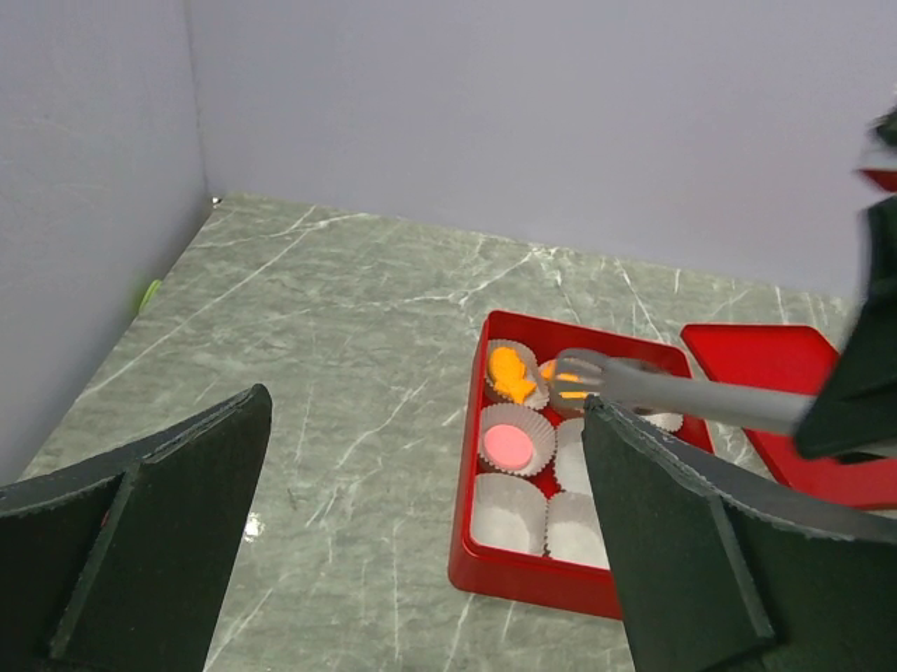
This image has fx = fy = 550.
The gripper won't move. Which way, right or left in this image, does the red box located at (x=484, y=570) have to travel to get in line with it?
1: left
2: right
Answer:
1
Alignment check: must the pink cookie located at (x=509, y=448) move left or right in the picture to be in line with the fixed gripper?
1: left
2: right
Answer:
1
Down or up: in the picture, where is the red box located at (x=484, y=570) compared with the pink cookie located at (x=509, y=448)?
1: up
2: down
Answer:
2
